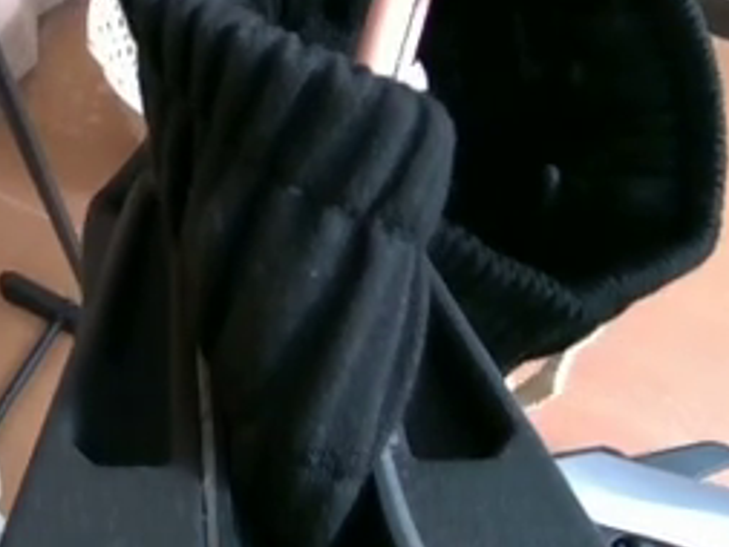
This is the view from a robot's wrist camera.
Could you estimate how far point (38, 33) is from the camera? Roughly is fine.
Answer:
Around 1.6 m.
Please determine how far apart point (692, 361) and point (41, 251) are. Roughly is fine.
Answer:
Around 1.0 m.
Taking depth into account, what's the distance between point (38, 33) and point (110, 128)? Roughly is fine.
Answer:
Around 0.3 m.
How far do you reckon point (672, 413) is from point (7, 441)? Roughly is fine.
Answer:
Around 1.0 m.
At what distance from the camera does point (41, 251) appear? Roughly is fine.
Answer:
Around 1.5 m.
